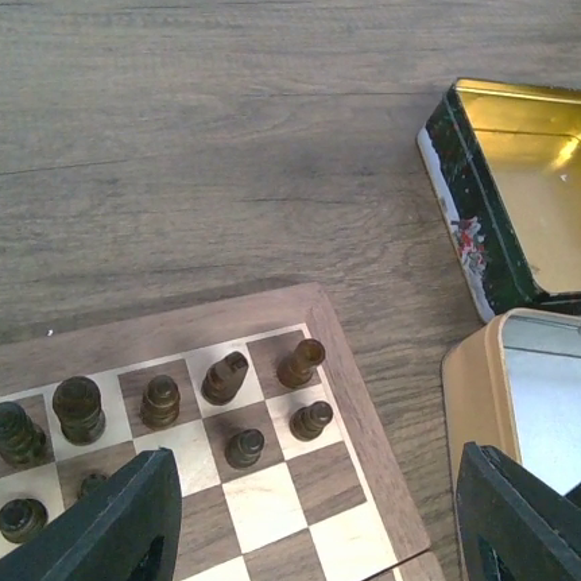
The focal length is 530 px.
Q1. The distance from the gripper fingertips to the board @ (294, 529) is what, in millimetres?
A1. Around 152 mm

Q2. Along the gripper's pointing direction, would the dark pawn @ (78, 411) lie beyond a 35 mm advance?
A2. Yes

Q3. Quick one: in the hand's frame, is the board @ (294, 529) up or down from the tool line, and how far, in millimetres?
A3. 120 mm down

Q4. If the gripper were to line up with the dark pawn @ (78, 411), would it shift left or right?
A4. Left

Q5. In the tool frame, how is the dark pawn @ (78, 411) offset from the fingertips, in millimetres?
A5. 83 mm to the left; 44 mm down; 75 mm forward

